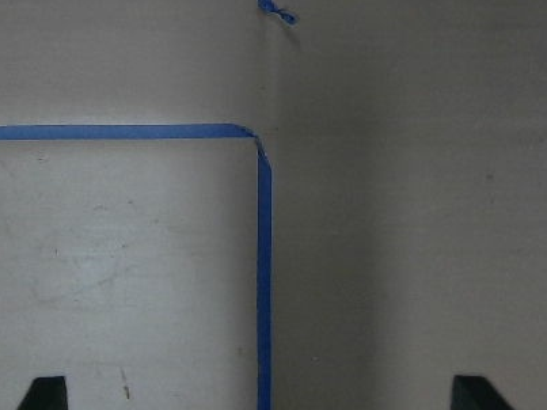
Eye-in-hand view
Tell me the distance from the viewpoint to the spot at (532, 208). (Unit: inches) 18.5 in
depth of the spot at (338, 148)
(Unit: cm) 45.0 cm
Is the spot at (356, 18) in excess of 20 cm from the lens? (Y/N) Y
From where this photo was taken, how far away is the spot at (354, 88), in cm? 44.3 cm
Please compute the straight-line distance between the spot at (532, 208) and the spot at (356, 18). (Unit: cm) 18.6 cm
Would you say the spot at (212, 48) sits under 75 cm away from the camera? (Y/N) Y
